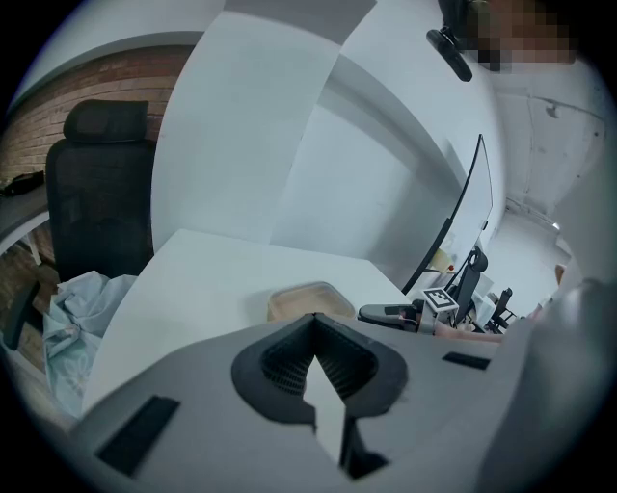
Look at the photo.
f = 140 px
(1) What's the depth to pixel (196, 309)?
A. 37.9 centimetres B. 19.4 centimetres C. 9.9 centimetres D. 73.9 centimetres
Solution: B. 19.4 centimetres
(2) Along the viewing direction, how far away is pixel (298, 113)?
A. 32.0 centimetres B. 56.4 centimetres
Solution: A. 32.0 centimetres
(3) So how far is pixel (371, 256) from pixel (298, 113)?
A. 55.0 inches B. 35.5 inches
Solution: B. 35.5 inches
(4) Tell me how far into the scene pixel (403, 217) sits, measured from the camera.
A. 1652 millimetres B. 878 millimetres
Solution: B. 878 millimetres
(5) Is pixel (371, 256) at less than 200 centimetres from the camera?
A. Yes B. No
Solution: A. Yes
